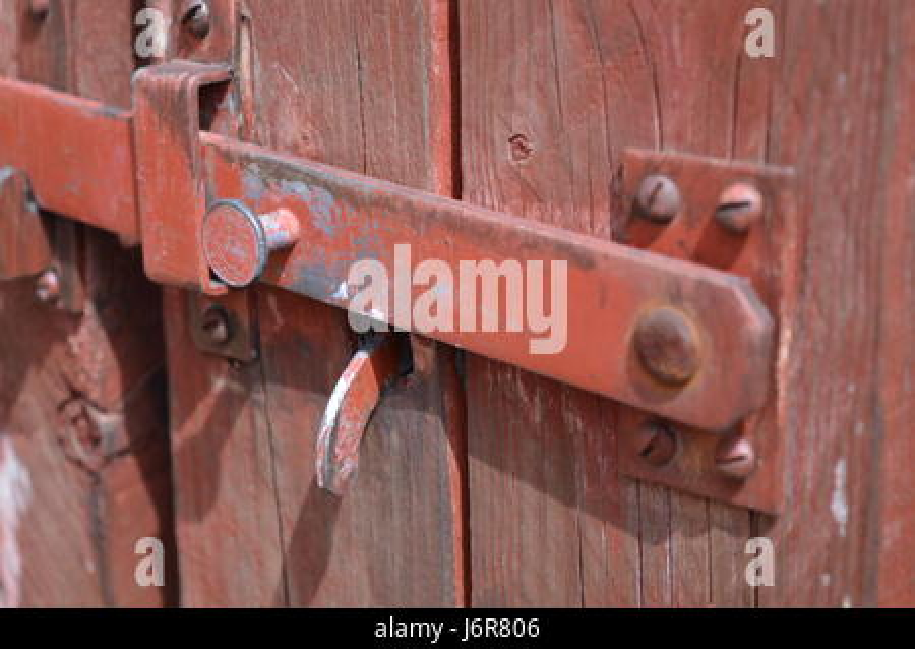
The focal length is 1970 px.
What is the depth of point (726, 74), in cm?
50.6
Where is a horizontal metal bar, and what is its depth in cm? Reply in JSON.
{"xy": [499, 239], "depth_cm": 53.3}
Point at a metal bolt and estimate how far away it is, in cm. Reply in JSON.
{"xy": [245, 241], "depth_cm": 56.9}
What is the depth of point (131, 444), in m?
0.709
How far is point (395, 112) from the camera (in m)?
0.571
